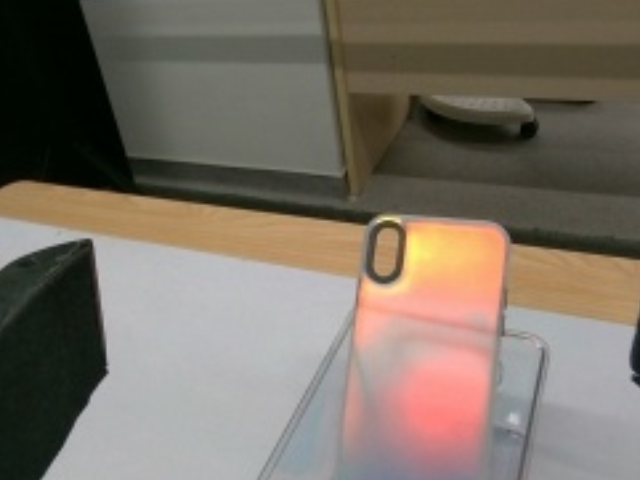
**Which one is deeper in the image, the surface at (99, 476) or the surface at (322, 30)?
[A] the surface at (322, 30) [B] the surface at (99, 476)**
A

**The tray at (312, 476) is how far from the camera?
[A] 63.7 cm [B] 31.1 cm**
B

**Depth of the case at (423, 372) from the viewer?
[A] 41.6 cm [B] 28.3 cm [C] 19.3 cm [D] 13.1 cm**
B

**How do the surface at (455, 213) and the surface at (386, 319) compare, which is closer to the camera?
[A] the surface at (455, 213) [B] the surface at (386, 319)**
B

**Between the case at (423, 372) and the surface at (455, 213), what's the distance?
[A] 34.4 cm [B] 68.1 cm [C] 134.7 cm [D] 17.4 cm**
C

